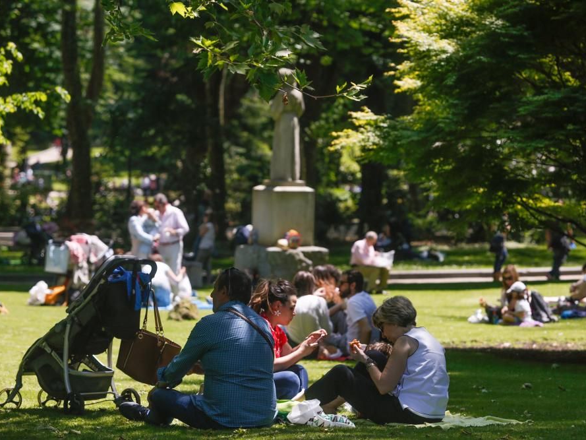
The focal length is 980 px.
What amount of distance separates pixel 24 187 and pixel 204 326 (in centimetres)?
3671

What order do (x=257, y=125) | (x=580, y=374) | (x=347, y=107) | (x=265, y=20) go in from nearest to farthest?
1. (x=265, y=20)
2. (x=580, y=374)
3. (x=347, y=107)
4. (x=257, y=125)

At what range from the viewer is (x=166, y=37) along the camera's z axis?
1199 inches

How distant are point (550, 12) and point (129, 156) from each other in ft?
64.9

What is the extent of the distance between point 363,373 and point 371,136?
7139 millimetres

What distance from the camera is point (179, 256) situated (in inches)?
789

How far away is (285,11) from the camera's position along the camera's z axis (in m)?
7.54

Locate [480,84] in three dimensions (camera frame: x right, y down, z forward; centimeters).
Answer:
(256, -186, 1333)

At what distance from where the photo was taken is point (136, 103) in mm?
33538

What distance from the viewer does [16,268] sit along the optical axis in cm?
2682

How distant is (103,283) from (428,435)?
2912 mm

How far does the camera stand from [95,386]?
852cm

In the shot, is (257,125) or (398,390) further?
(257,125)

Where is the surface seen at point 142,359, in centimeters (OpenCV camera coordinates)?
(-125, 116, 813)

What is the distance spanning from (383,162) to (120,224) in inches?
703

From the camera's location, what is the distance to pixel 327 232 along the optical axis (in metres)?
38.1

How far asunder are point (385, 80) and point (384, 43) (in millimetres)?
2266

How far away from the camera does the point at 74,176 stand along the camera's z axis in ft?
99.0

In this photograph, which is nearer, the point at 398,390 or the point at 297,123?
the point at 398,390

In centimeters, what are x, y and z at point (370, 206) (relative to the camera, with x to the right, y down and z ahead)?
(278, -47, 3484)

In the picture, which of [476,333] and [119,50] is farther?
[119,50]

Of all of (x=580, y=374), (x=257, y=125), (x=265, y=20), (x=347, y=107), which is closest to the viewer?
(x=265, y=20)

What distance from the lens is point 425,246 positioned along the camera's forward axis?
35599 mm
